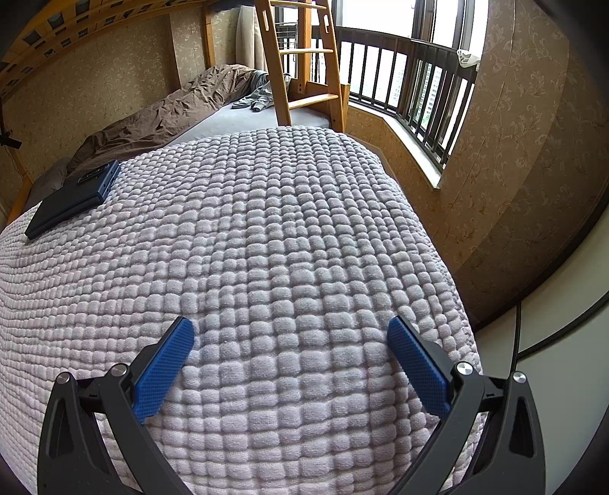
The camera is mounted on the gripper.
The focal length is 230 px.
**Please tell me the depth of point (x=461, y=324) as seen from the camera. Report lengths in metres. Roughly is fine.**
0.11 m

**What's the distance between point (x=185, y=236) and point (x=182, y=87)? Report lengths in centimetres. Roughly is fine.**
220 cm

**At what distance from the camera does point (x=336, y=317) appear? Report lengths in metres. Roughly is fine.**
0.11 m

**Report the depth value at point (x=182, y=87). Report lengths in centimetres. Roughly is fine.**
150 cm

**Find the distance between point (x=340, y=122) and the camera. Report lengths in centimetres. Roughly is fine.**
113 cm

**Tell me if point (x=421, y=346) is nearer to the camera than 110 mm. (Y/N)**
Y

